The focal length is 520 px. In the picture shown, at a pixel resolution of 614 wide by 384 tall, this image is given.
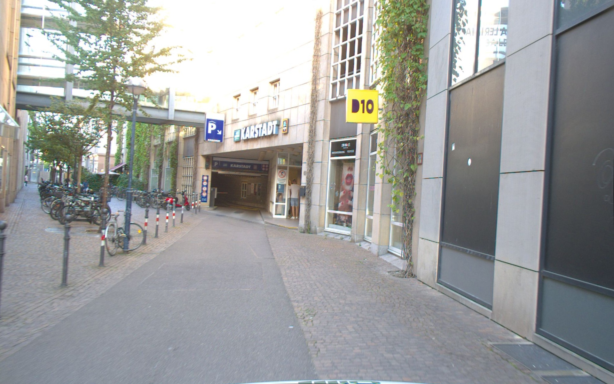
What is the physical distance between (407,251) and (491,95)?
414cm

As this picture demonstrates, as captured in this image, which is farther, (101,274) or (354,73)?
(354,73)

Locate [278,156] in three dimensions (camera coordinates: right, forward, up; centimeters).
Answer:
(-163, 2536, 149)

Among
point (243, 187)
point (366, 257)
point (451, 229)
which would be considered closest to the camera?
point (451, 229)

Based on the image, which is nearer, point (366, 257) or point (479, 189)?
point (479, 189)

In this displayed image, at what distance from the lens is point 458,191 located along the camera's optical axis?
7912mm

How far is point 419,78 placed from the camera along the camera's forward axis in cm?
976

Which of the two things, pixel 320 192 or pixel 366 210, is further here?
pixel 320 192

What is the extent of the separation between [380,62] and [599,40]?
17.7ft

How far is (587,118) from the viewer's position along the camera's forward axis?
15.9 feet

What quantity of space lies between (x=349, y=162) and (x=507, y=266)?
39.6 feet

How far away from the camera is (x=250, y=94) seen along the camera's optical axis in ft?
83.3

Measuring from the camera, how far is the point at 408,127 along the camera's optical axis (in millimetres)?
9937

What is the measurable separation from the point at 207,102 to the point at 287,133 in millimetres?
11884

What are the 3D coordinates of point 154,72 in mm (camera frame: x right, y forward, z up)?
(-4911, 16140, 3458)

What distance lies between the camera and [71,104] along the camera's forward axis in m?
24.6

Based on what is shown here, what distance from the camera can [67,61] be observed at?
1540 centimetres

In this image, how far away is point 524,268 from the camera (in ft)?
18.6

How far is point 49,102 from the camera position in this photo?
87.7ft

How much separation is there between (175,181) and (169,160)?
13.5 feet

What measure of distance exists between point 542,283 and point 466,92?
3227 mm

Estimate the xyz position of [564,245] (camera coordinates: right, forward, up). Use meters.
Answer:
(2.49, 5.08, -0.53)

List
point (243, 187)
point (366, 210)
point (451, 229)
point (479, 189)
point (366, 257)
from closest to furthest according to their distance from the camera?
point (479, 189) < point (451, 229) < point (366, 257) < point (366, 210) < point (243, 187)
